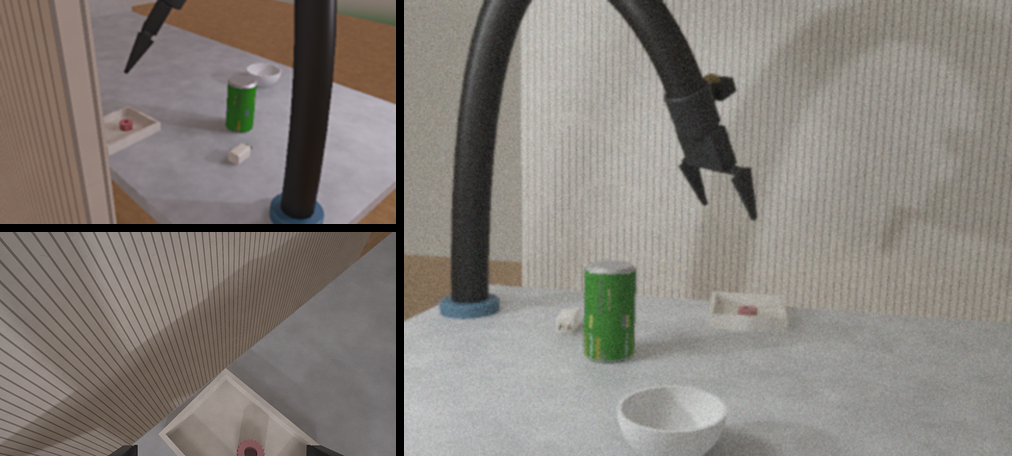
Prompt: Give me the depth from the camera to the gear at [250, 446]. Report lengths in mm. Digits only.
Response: 309

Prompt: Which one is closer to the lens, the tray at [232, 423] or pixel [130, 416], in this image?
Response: tray at [232, 423]

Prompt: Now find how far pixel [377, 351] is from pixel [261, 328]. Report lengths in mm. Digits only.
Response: 572

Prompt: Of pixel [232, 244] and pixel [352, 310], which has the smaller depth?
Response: pixel [352, 310]

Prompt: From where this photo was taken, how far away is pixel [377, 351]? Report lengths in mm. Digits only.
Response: 372

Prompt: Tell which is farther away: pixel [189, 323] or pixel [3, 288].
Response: pixel [189, 323]

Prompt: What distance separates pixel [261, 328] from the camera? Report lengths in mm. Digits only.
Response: 940

